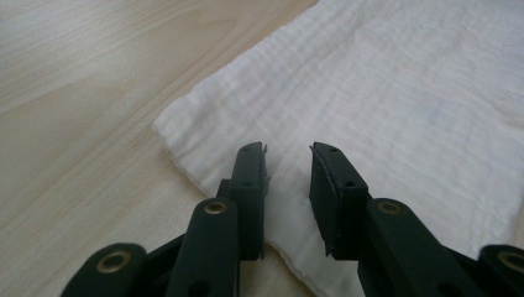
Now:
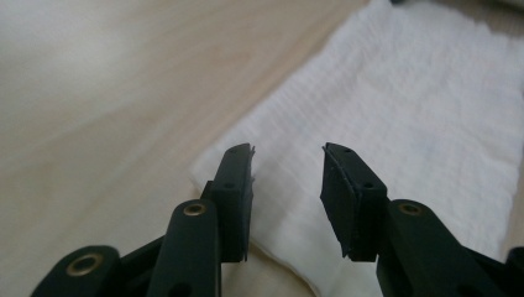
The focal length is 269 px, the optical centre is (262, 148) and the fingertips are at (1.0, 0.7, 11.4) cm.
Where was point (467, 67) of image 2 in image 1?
[486, 29]
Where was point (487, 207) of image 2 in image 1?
[499, 179]
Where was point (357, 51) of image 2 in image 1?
[358, 5]
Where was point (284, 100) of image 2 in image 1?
[269, 52]
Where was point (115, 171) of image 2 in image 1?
[76, 148]
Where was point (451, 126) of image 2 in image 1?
[462, 90]
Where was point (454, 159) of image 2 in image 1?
[462, 124]
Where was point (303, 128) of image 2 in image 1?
[288, 83]
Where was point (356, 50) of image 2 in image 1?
[356, 4]
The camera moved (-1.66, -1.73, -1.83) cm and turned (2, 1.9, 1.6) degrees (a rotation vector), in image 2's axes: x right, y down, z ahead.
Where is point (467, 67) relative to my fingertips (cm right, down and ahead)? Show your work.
In image 1: (486, 29)
Lens distortion: small
Without the rotation = (486, 29) rotated by (-2, -1.9, -1.6) degrees = (465, 37)
Disparity in y = 37 - 67 = -30 px
Pixels from centre = 37 - 148 = -111 px
Depth = (focal length * move down - pixels from centre * move ahead) / disparity = (269 * (-1.73) - (-111) * (-1.83)) / (-30) = (-465.37 - 203.13) / (-30) = -668.5 / (-30) = 22.3 cm
Right of the camera: about 17.2 cm
Down from the camera: about -6.8 cm
From the fingertips = (right, down, depth) - fingertips = (17.2, -6.8, 22.3) - (1.0, 0.7, 11.4) = (16.2, -7.5, 10.9) cm
Is that point where the fingertips would close? no
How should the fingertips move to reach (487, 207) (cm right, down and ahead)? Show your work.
In image 1: (499, 179)
Lens distortion: small
Without the rotation = (499, 179) rotated by (-2, -1.9, -1.6) degrees = (485, 181)
Disparity in y = 181 - 207 = -26 px
Pixels from centre = 181 - 148 = 33 px
Depth = (focal length * move down - pixels from centre * move ahead) / disparity = (269 * (-1.73) - 33 * (-1.83)) / (-26) = (-465.37 - (-60.39)) / (-26) = -404.98 / (-26) = 15.6 cm
Right of the camera: about 13.2 cm
Down from the camera: about 3.4 cm
From the fingertips = (right, down, depth) - fingertips = (13.2, 3.4, 15.6) - (1.0, 0.7, 11.4) = (12.2, 2.7, 4.2) cm
Is that point where the fingertips would close? no
